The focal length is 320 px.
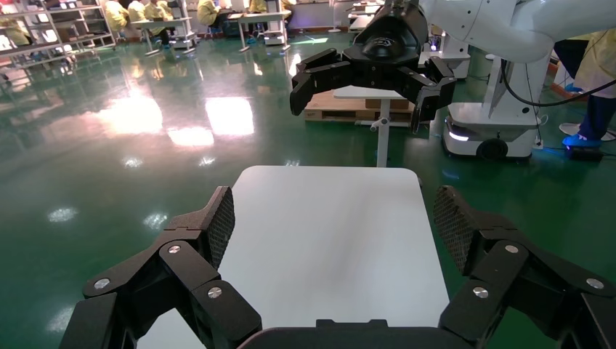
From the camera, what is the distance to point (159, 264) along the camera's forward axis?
0.106 m

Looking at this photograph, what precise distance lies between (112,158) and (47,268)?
1109 millimetres

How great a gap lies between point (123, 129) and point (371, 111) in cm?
227.8

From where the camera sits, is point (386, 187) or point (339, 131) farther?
point (339, 131)

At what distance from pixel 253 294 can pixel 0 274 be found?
170.8cm

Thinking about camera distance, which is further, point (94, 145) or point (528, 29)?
point (94, 145)

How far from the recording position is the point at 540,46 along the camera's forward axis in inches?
19.81

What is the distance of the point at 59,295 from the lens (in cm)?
143.7

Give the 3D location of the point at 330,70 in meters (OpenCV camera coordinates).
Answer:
(0.021, -0.106, 0.310)

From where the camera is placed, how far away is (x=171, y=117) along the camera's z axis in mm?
3131

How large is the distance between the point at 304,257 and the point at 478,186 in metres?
1.581

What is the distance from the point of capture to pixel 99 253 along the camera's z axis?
5.397 feet

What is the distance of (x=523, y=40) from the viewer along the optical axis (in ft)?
1.632

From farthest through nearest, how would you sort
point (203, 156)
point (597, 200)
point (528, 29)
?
point (203, 156) → point (597, 200) → point (528, 29)

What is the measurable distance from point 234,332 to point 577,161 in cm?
276.4

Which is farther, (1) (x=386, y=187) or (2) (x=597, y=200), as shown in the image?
(2) (x=597, y=200)

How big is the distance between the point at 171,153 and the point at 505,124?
2.416 m

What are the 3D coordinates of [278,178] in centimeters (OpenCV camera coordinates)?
(-9.2, 0.0, 95.6)

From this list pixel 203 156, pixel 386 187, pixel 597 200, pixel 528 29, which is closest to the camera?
pixel 528 29

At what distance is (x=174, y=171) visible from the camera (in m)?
2.286

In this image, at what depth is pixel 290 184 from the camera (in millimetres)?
935

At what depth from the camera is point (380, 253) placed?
72.1cm

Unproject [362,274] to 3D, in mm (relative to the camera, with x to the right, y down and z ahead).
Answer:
(114, 204, 669)
